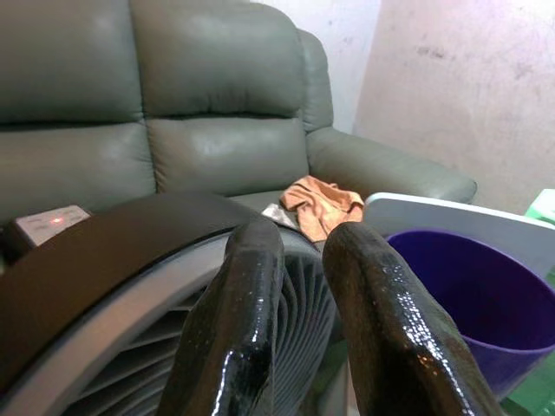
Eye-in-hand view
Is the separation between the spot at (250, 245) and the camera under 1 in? No.
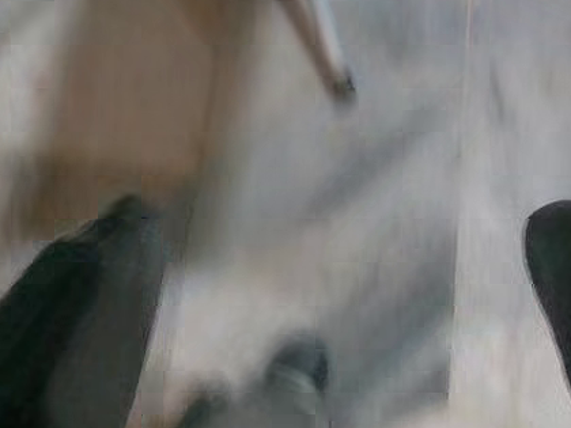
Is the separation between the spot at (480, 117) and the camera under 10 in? No.
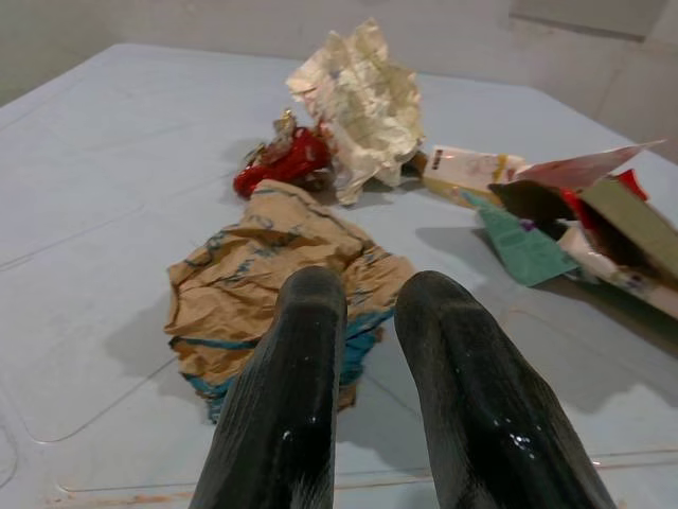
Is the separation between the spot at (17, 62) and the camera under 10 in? No.
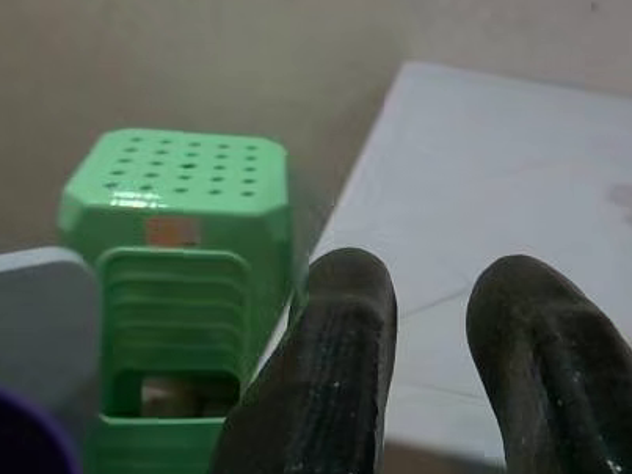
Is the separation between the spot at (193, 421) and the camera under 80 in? Yes.
